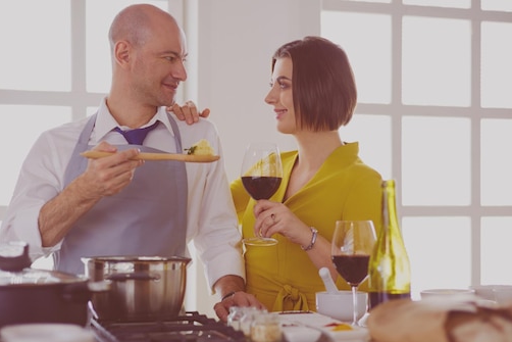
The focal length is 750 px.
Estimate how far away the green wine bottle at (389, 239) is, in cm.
158.9
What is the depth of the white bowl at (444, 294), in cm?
169.6
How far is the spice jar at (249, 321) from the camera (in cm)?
136.8
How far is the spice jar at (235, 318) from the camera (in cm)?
142.4
